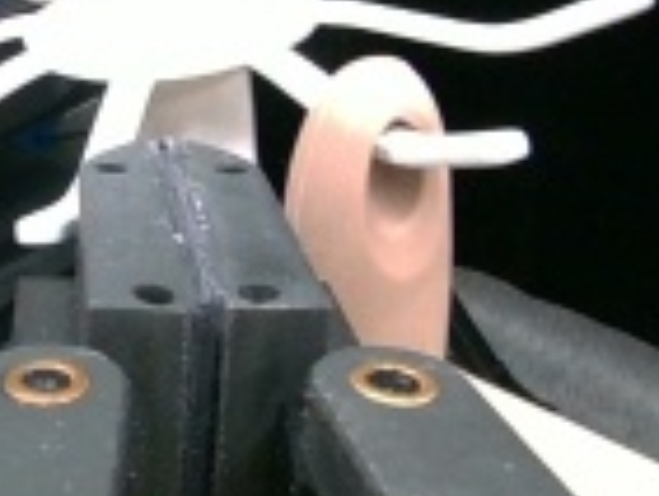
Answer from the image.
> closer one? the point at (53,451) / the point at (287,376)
point at (53,451)
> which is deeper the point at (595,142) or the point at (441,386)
point at (595,142)
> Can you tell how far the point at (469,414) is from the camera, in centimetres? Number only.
7.7
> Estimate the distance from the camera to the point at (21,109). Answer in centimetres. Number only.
113.7
